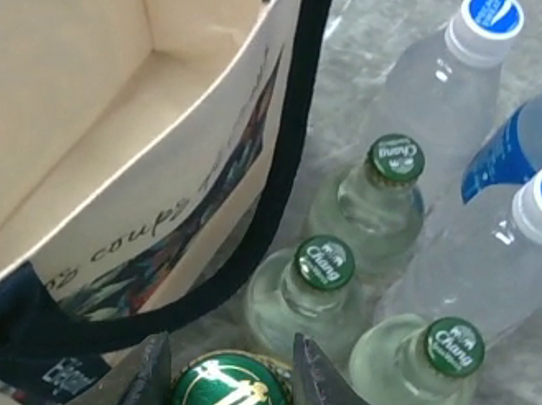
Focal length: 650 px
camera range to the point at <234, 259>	33cm
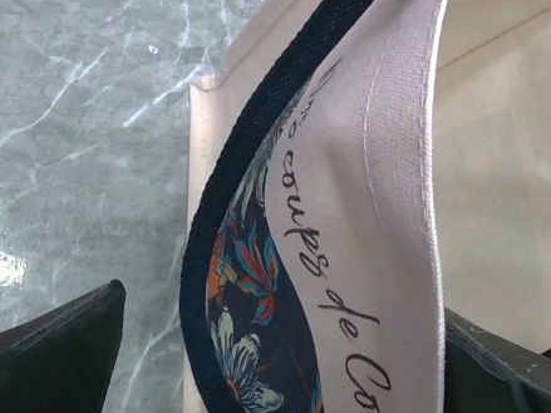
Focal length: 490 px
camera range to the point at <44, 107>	32cm
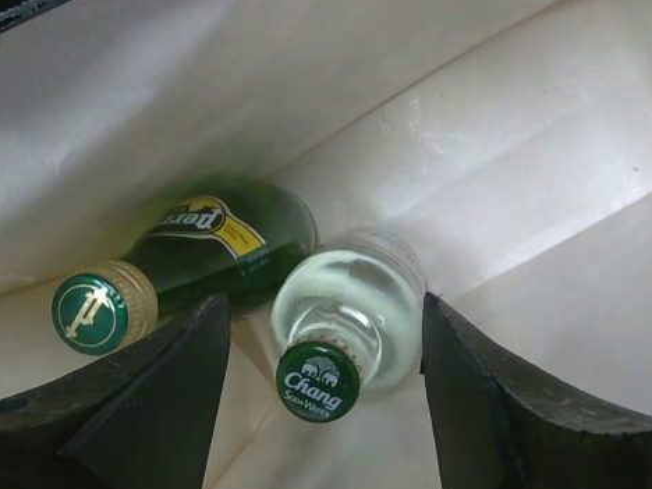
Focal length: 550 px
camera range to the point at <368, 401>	24cm
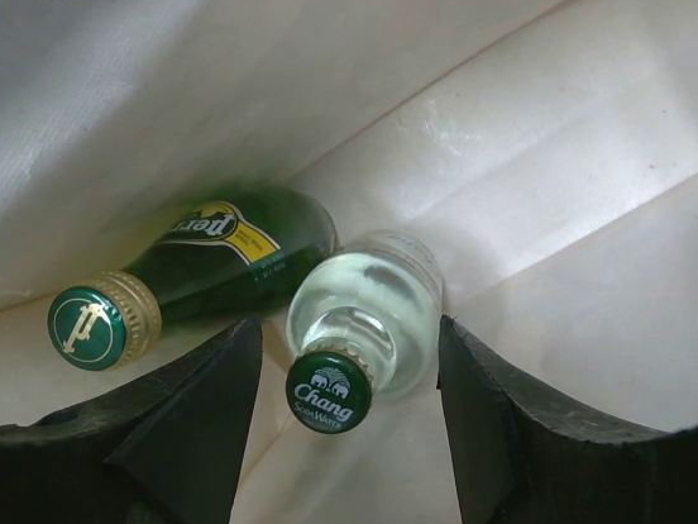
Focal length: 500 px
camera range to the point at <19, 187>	11cm
